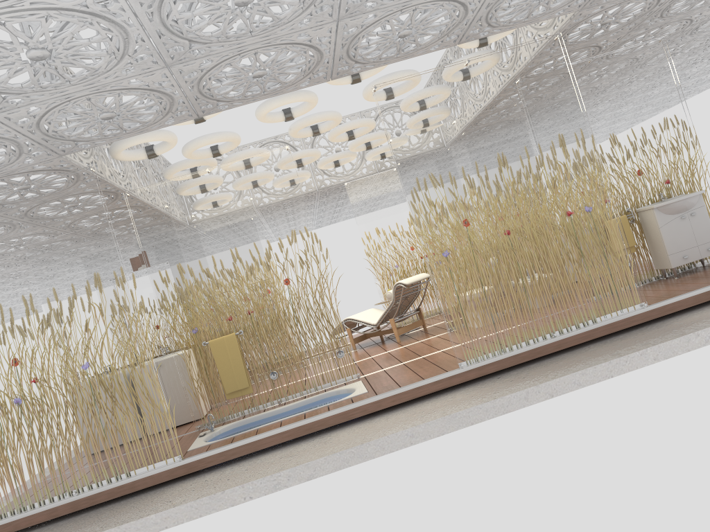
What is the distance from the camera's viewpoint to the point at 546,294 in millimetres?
5458

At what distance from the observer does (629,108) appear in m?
6.90

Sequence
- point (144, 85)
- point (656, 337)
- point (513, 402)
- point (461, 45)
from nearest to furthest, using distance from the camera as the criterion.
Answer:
point (144, 85), point (513, 402), point (656, 337), point (461, 45)

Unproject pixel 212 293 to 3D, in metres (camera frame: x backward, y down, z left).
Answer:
(-6.46, 0.29, 1.50)

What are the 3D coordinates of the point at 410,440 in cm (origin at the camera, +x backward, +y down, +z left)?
(-464, 131, -42)

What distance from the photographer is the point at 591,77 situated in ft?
22.6

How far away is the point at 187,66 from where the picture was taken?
4.27 m

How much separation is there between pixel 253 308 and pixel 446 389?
2230 mm

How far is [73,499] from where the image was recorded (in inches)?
200

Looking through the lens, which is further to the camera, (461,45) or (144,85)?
(461,45)

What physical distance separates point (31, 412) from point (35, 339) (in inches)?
23.8

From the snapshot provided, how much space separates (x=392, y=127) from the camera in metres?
5.41

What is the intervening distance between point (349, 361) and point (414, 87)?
9.45 feet

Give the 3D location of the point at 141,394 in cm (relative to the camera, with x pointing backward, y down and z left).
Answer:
(-515, 108, 179)

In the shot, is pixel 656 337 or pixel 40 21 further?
pixel 656 337

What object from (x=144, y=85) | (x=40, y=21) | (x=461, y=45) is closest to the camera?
(x=40, y=21)

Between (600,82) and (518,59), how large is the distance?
6.17ft

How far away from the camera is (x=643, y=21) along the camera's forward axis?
680cm

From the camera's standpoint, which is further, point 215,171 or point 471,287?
point 215,171

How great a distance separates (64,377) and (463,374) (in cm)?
337

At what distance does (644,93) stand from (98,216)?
5892 millimetres

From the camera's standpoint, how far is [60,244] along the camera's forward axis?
515 centimetres

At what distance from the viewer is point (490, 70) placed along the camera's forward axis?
5.50 meters
